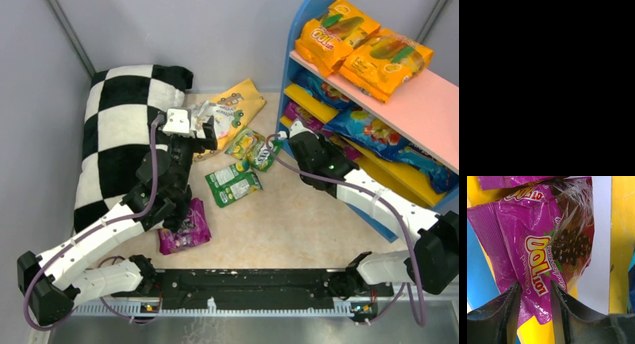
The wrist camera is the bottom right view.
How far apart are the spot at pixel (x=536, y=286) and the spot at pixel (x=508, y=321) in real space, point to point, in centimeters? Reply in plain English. Straight-line distance, the spot at pixel (x=536, y=286) to the spot at pixel (x=508, y=321): 6 centimeters.
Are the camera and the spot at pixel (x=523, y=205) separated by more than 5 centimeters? Yes
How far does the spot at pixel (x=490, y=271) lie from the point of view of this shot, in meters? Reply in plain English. The estimated depth of the spot at pixel (x=490, y=271) from the camera is 0.32 meters.
